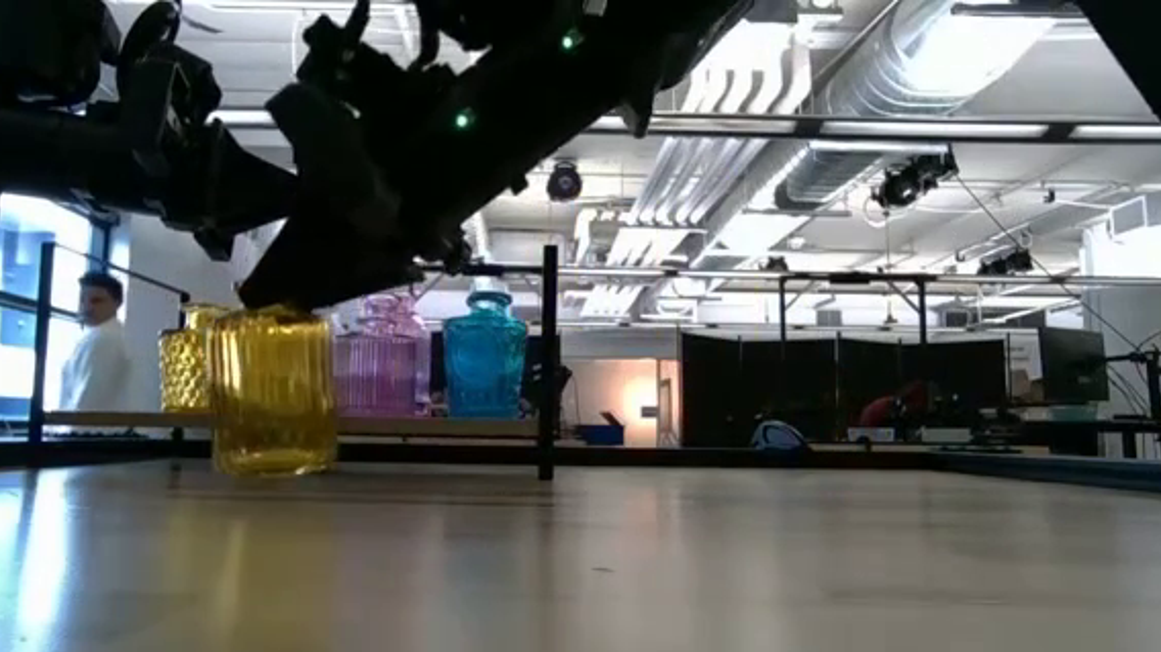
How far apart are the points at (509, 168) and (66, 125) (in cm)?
29.0
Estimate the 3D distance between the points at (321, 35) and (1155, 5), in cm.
43.5
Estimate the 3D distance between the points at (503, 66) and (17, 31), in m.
0.32
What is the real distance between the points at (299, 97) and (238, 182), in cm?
21.5
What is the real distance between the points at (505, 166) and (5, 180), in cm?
32.3
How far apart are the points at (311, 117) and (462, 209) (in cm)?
9.5
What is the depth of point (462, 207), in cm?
32.3
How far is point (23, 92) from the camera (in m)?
0.42
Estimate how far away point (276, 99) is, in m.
0.24
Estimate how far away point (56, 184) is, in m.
0.41
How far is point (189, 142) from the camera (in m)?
0.41
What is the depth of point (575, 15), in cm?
30.0
